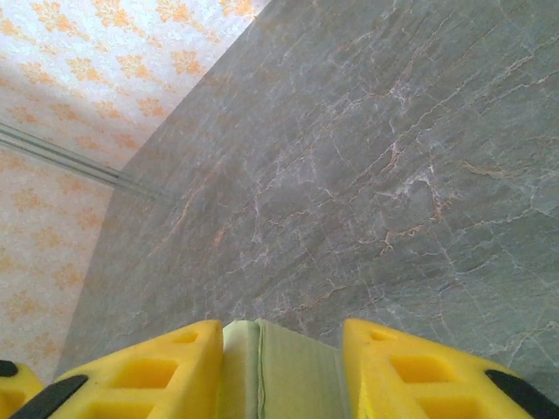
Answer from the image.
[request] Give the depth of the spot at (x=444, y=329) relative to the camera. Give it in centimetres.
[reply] 14.9cm, roughly.
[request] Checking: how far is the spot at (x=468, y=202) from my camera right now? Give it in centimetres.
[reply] About 16.1cm from the camera.
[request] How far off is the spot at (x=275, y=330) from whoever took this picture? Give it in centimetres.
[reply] Roughly 9.8cm.
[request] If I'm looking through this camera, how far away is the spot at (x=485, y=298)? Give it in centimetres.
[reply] That's 14.1cm.
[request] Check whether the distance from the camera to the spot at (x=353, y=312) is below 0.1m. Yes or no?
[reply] no
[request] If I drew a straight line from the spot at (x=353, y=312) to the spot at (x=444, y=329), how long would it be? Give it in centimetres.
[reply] The distance is about 5.1cm.
